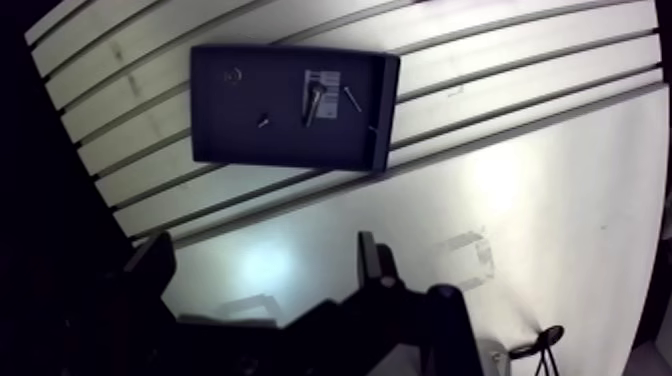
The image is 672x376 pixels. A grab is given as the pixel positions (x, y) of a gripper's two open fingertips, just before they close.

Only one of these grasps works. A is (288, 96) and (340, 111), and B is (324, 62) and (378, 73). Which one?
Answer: A

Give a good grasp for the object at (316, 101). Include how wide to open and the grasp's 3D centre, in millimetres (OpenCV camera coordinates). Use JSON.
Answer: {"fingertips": [[298, 102], [329, 110]], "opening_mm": 33, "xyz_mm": [-19, -96, 395]}

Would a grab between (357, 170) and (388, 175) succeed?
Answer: No

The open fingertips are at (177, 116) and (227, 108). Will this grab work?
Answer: Yes

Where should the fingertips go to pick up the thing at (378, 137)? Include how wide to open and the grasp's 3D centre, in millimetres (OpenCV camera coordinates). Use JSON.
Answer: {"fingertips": [[288, 170], [289, 149]], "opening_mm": 24, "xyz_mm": [-47, -42, 418]}

